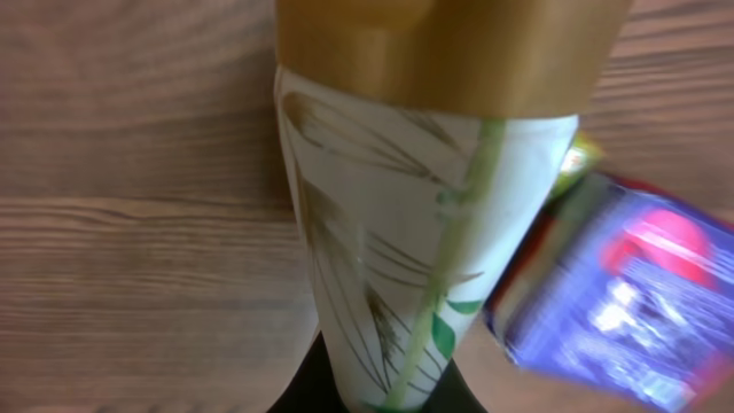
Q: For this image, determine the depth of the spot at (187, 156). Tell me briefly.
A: Maybe 222 mm.
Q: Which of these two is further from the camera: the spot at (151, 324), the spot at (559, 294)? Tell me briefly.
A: Looks like the spot at (151, 324).
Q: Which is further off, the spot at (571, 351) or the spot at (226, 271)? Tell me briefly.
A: Looks like the spot at (226, 271).
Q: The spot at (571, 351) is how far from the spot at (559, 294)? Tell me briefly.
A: Roughly 36 mm in a straight line.
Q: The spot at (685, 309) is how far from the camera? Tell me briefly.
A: Maybe 203 mm.
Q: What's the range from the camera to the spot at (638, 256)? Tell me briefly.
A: About 194 mm.
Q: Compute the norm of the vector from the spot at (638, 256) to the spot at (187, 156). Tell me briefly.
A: Roughly 258 mm.
